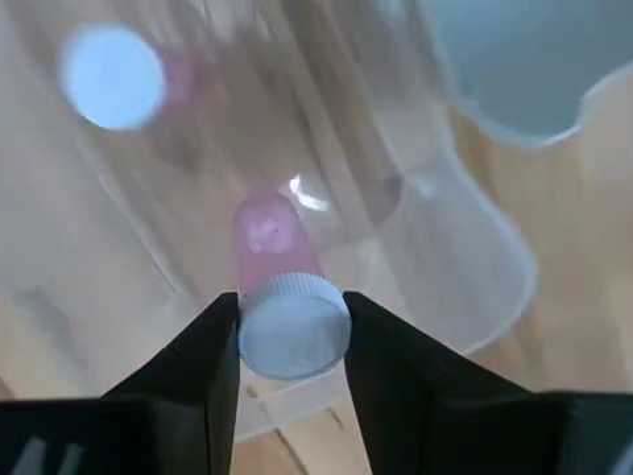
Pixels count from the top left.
Does the white cap @ (294, 334) measure less than 5 centimetres from side to side?
Options: Yes | No
Yes

